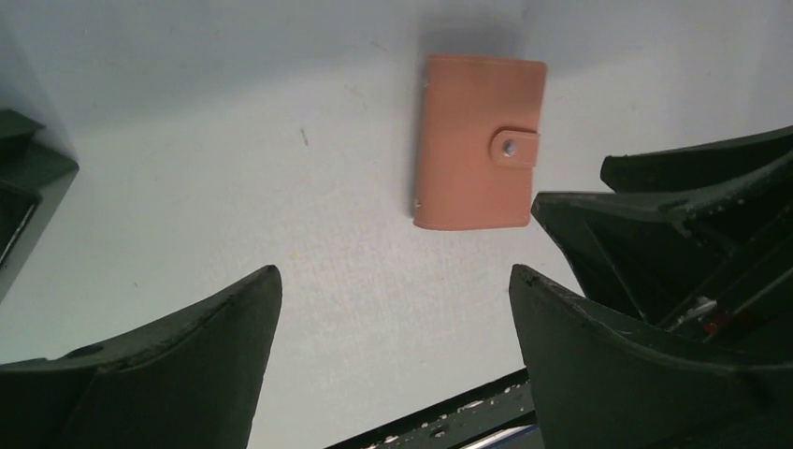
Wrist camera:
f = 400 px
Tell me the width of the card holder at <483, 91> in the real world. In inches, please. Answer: Around 3.0 inches, I'd say.
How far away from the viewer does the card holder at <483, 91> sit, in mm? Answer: It's about 235 millimeters away.
